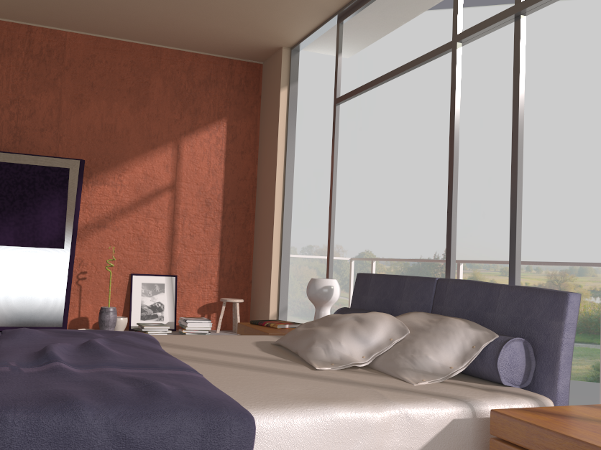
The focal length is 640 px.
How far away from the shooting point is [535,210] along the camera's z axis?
21.6 meters

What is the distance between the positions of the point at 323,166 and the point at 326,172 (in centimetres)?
27

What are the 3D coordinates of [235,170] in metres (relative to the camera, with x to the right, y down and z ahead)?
(-0.69, -0.58, 6.72)

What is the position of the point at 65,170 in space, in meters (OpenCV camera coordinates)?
(-2.11, -0.49, 5.67)

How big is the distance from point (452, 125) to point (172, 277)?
11.7 feet

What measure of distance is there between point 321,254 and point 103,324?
18.0 meters

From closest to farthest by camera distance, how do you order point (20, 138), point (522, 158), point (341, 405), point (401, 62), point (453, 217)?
point (341, 405), point (522, 158), point (453, 217), point (20, 138), point (401, 62)

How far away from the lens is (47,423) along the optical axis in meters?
1.59

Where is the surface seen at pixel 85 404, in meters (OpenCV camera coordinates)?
(-0.56, 0.47, 1.66)

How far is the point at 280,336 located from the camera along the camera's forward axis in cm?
368

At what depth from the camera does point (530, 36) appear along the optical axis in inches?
868

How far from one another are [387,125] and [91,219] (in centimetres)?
1822

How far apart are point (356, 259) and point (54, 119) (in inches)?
128

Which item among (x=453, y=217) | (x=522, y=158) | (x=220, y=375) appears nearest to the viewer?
(x=220, y=375)

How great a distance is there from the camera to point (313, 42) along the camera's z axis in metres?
6.22

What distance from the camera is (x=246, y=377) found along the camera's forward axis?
7.68 ft

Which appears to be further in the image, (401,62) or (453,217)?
(401,62)

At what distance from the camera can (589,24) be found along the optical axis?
2154cm

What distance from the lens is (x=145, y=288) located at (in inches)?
247

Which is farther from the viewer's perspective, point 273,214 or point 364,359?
point 273,214

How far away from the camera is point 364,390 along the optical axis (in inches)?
87.3

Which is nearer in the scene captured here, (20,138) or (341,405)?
(341,405)

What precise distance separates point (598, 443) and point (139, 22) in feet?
17.5
